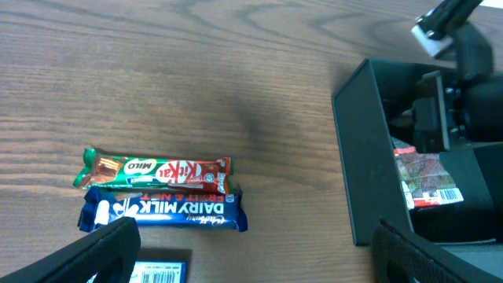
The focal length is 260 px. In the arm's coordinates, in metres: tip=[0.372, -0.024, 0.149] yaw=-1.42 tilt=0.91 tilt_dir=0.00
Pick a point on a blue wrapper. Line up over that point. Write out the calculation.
Blue wrapper: at (212, 211)
Spot straight below the gripper: (218, 248)
Error right in the image ≈ -0.009 m
Error up in the image ≈ 0.030 m
Image right, in the arm's axes = (cos(yaw), sin(yaw)) = (cos(-1.42), sin(-1.42)) = (0.150, -0.989)
Image up, in the arm's axes = (-sin(yaw), cos(yaw)) = (0.989, 0.150)
Move = error right × image right + error up × image up = -0.009 × (0.150, -0.989) + 0.030 × (0.989, 0.150) = (0.028, 0.013) m
Goal = tip + move = (0.372, -0.024) + (0.028, 0.013) = (0.400, -0.011) m
Distance to move = √(0.028² + 0.013²) = 0.031 m
Already lined up (within 0.02 m)? 0.031 ≥ 0.02, so no
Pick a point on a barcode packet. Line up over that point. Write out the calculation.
Barcode packet: at (428, 185)
Spot straight below the gripper: (218, 248)
Error right in the image ≈ 0.218 m
Error up in the image ≈ 0.066 m
Image right, in the arm's axes = (cos(yaw), sin(yaw)) = (cos(-1.42), sin(-1.42)) = (0.150, -0.989)
Image up, in the arm's axes = (-sin(yaw), cos(yaw)) = (0.989, 0.150)
Move = error right × image right + error up × image up = 0.218 × (0.150, -0.989) + 0.066 × (0.989, 0.150) = (0.098, -0.206) m
Goal = tip + move = (0.372, -0.024) + (0.098, -0.206) = (0.470, -0.230) m
Distance to move = √(0.098² + (-0.206)²) = 0.228 m
Already lined up (within 0.02 m)? 0.228 ≥ 0.02, so no
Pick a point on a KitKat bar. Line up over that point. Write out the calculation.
KitKat bar: at (112, 172)
Spot straight below the gripper: (218, 248)
Error right in the image ≈ -0.099 m
Error up in the image ≈ 0.060 m
Image right, in the arm's axes = (cos(yaw), sin(yaw)) = (cos(-1.42), sin(-1.42)) = (0.150, -0.989)
Image up, in the arm's axes = (-sin(yaw), cos(yaw)) = (0.989, 0.150)
Move = error right × image right + error up × image up = -0.099 × (0.150, -0.989) + 0.060 × (0.989, 0.150) = (0.044, 0.107) m
Goal = tip + move = (0.372, -0.024) + (0.044, 0.107) = (0.416, 0.083) m
Distance to move = √(0.044² + 0.107²) = 0.116 m
Already lined up (within 0.02 m)? 0.116 ≥ 0.02, so no
